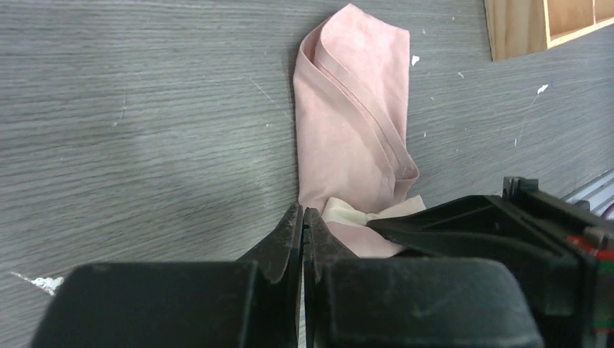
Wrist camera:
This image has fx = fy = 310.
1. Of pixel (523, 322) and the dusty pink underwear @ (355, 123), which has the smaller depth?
pixel (523, 322)
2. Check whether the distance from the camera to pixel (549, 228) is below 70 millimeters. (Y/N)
N
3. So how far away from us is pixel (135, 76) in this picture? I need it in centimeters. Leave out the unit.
15.4
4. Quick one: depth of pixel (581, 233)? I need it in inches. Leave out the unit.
5.2
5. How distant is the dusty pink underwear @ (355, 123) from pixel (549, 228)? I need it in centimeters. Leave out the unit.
12.4
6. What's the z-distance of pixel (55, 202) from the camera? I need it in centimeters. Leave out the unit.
14.0
